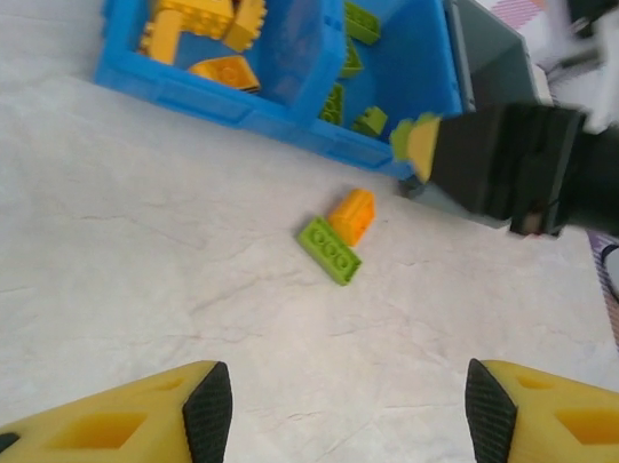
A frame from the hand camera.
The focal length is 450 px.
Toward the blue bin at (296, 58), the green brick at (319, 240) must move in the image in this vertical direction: up.
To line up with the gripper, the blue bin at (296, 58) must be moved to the right in this image.
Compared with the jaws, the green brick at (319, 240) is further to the left in the image.
